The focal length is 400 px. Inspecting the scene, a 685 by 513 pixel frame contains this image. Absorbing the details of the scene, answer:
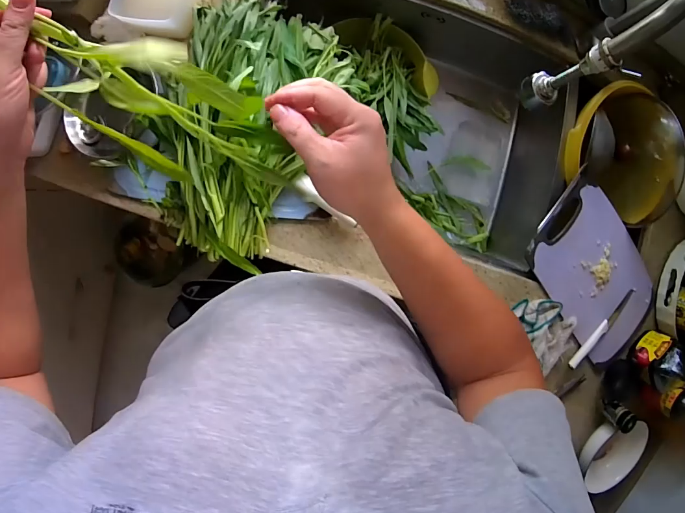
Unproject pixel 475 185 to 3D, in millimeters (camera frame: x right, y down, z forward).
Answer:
(281, -141, 794)

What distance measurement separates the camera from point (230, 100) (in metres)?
0.260

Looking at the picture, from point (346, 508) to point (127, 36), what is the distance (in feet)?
2.210

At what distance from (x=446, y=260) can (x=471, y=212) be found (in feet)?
1.722

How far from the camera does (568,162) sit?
600mm

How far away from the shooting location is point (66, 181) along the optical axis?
53.9 centimetres

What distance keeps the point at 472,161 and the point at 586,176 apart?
25.8 cm

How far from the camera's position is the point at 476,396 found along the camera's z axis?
1.193ft

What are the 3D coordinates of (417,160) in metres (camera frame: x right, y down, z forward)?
(0.159, -0.193, 0.800)

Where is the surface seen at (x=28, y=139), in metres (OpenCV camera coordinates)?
(-0.224, -0.082, 0.213)

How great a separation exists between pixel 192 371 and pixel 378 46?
2.153ft

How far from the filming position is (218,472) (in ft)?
0.654

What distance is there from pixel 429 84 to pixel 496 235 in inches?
13.30

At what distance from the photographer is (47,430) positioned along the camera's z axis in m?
0.233

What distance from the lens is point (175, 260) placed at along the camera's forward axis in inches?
45.13

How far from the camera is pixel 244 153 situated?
12.94 inches

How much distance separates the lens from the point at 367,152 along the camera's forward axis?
0.985 feet
